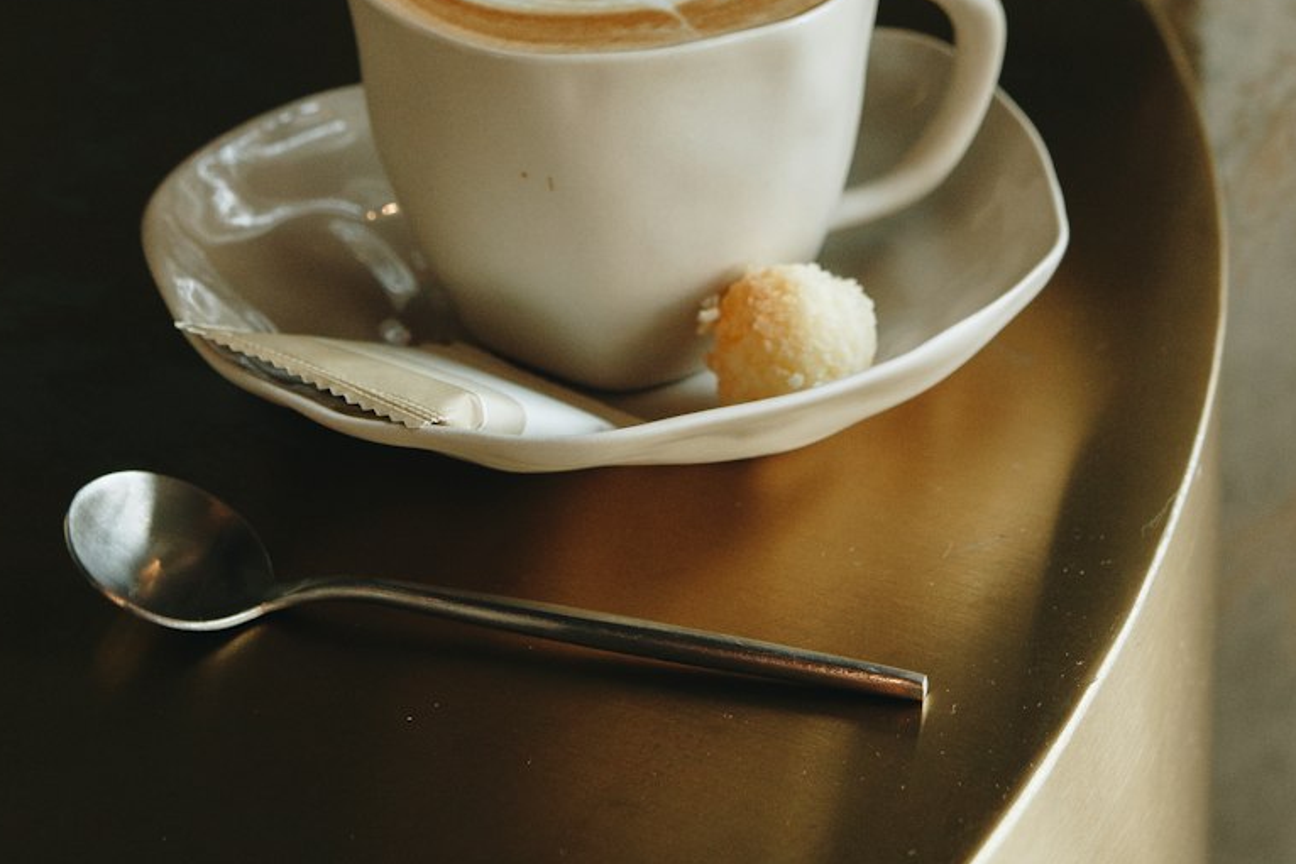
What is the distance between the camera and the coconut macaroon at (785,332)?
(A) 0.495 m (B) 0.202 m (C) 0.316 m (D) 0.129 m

(A)

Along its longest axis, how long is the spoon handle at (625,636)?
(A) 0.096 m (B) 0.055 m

(A)

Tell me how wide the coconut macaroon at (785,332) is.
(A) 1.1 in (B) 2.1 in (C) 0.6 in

(A)

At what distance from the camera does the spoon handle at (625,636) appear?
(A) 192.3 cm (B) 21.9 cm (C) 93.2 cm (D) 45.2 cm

(D)

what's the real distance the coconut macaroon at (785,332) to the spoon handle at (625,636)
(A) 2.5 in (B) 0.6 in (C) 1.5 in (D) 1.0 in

(A)

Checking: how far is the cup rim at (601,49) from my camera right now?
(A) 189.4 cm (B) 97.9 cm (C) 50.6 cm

(C)

